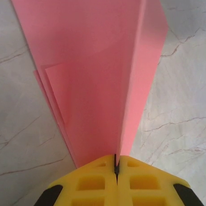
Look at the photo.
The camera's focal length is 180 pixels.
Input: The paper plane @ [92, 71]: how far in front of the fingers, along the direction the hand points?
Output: 0.023 metres
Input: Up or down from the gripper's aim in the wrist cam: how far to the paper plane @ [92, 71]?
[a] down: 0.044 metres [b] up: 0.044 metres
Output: b
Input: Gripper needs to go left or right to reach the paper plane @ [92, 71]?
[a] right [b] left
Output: b
